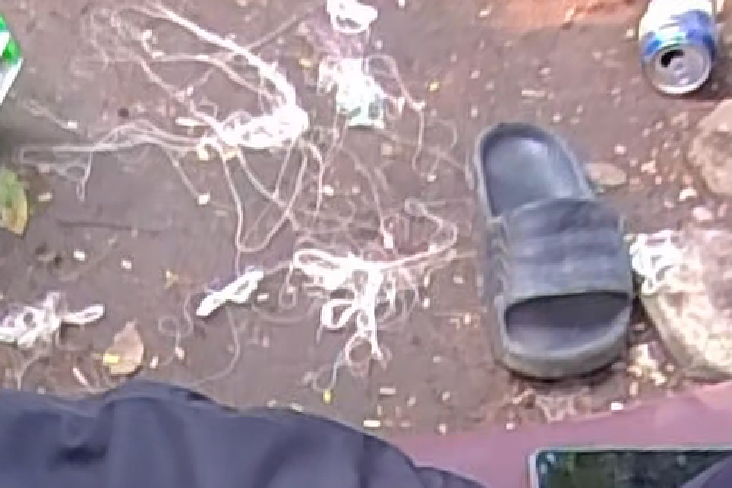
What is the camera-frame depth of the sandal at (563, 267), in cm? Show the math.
Edges: (531, 124), (551, 380)
Physical span parallel to the image plane ~ 20.4 cm
Span in the image = sqrt((551 - 531)**2 + (380 - 124)**2) = 257 px
Focal length ~ 1120 px
Distance from the camera = focal length * physical span / span in the image = 1120 * 20.4 / 257 = 88.9 cm
